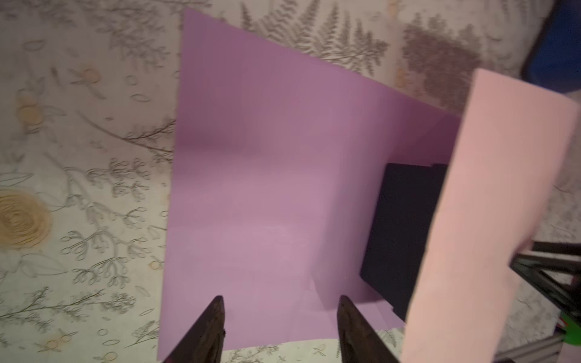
> How much extra depth does pixel (509, 274) have over pixel (256, 40)? A rough figure will do.
~4 cm
> how far away is pixel (340, 77) from the camera in this shot
A rough figure will do.
~19 cm
> How much depth separates pixel (262, 68) from the gift box at pixel (402, 232)? A rough figure will do.
~3 cm
> Can you tell how far pixel (41, 268) is from the camera? A rough figure will do.
~14 cm
> Range to pixel (322, 47)? A rough figure will do.
~18 cm
> Depth estimate for pixel (318, 115), please. A rough figure will do.
~19 cm
> So how far is pixel (340, 77) from the gift box at pixel (402, 232)? A rough figure will do.
~15 cm
